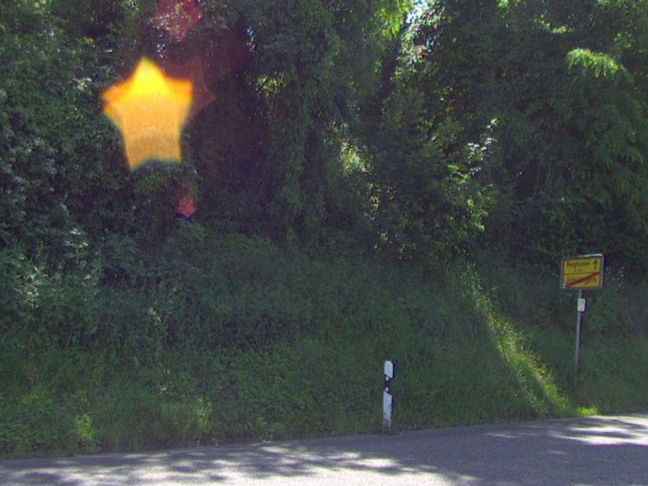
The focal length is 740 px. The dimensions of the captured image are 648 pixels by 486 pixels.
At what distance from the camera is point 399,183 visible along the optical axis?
54.8 feet

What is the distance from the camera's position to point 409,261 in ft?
56.2

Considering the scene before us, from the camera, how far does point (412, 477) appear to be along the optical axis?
8226mm

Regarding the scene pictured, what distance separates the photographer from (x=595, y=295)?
19.5 metres

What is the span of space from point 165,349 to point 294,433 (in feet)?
7.85

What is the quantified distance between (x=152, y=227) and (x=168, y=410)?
4.64 m

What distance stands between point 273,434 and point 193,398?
1.47m

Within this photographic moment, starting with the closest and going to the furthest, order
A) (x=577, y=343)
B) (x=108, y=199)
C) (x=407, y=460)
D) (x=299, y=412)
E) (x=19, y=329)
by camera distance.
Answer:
(x=407, y=460) < (x=19, y=329) < (x=299, y=412) < (x=108, y=199) < (x=577, y=343)

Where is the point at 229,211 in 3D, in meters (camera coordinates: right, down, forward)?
(-2.01, -0.65, 15.77)

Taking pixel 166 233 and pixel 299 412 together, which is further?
pixel 166 233

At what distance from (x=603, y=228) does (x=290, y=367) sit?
42.2 ft

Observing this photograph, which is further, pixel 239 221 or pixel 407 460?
pixel 239 221

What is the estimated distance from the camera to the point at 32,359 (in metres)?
10.1

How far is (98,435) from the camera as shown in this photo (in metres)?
9.54

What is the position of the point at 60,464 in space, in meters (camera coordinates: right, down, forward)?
(-3.13, 2.53, 8.36)

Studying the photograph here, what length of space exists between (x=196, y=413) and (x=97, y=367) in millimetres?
1621

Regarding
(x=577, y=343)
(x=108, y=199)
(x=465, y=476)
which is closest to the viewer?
(x=465, y=476)

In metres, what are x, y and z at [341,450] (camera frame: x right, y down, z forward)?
(0.23, 2.66, 9.95)

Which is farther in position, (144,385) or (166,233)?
(166,233)

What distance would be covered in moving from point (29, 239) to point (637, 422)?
11002 mm

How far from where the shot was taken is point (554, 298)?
1879 cm

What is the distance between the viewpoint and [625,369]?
18.2m

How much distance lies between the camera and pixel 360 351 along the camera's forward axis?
13.8 m
